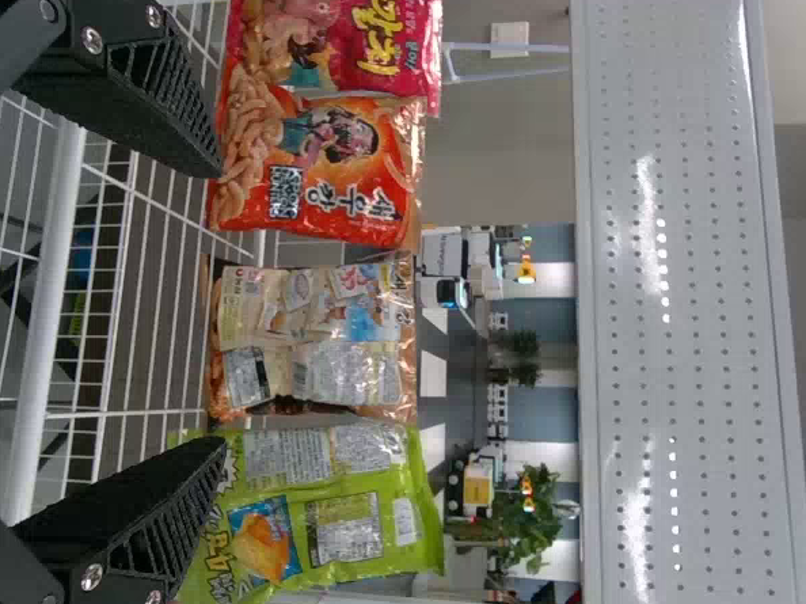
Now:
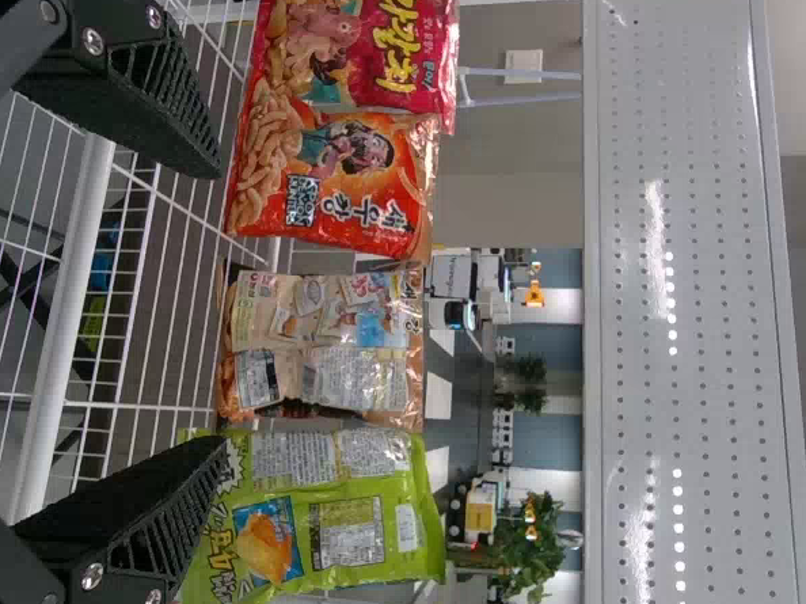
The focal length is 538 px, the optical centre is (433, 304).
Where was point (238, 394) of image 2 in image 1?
[227, 393]
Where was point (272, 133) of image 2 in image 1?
[251, 122]
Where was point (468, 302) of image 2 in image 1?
[460, 279]
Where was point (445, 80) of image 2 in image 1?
[429, 61]
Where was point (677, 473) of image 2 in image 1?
[673, 456]
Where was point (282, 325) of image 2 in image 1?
[270, 321]
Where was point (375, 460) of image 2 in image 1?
[370, 455]
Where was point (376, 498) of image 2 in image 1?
[372, 494]
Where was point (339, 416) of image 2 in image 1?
[333, 411]
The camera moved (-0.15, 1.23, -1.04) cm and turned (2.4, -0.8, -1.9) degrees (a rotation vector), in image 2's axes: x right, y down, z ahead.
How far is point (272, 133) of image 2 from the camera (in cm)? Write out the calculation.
Same point in image 1: (251, 122)
Lens distortion: small
With the camera's turn undone = (251, 122) rotated by (-2.4, 0.8, 1.9) degrees = (267, 142)
Disparity in y = 142 - 133 = 9 px, too small to triangulate
Depth ≈ 51.5 cm
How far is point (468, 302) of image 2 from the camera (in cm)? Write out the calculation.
Same point in image 1: (460, 279)
Lens distortion: small
With the camera's turn undone = (460, 279) rotated by (-2.4, 0.8, 1.9) degrees = (468, 303)
Disparity in y = 303 - 302 = 1 px, too small to triangulate
Depth ≈ 456.9 cm
